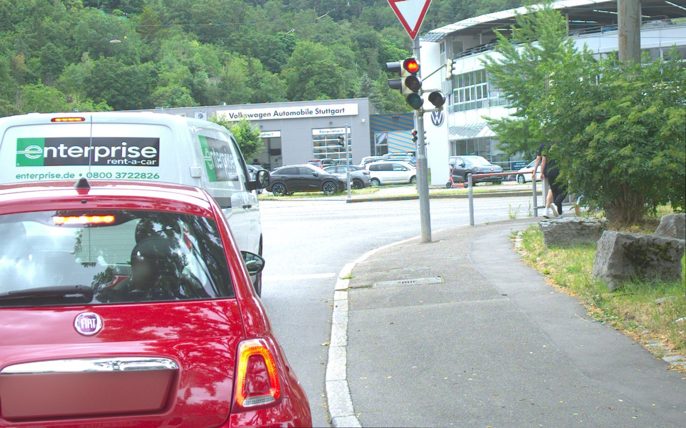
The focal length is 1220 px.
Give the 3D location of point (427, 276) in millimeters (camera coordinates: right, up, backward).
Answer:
(1012, -778, -14316)

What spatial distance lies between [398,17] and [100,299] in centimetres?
1439

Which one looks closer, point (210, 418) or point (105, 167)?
point (210, 418)

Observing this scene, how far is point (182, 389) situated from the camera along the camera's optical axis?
4.12 meters

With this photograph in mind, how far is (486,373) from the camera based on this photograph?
8.36 metres

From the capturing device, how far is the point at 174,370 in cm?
414

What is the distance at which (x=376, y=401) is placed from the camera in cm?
765

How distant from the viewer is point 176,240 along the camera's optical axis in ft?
16.6

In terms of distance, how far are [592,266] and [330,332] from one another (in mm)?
3753

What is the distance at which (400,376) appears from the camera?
8.37 meters

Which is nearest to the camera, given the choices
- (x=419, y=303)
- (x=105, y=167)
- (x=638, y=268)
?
(x=105, y=167)

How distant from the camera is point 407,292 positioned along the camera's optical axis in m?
12.9

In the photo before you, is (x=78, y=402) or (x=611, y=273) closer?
(x=78, y=402)

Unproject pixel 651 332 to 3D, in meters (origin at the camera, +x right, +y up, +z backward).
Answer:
(2.42, -0.96, -9.54)

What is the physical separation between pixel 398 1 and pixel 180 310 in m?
15.9

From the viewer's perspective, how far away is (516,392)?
303 inches

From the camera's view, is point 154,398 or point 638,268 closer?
point 154,398

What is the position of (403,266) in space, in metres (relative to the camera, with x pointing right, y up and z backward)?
(0.81, -0.73, -15.86)

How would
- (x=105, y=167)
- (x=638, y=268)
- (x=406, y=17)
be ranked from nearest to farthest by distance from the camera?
(x=105, y=167) < (x=638, y=268) < (x=406, y=17)

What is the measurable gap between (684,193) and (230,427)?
54.0 ft

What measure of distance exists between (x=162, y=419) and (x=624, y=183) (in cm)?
1453

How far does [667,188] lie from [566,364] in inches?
418

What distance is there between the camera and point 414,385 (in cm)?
809
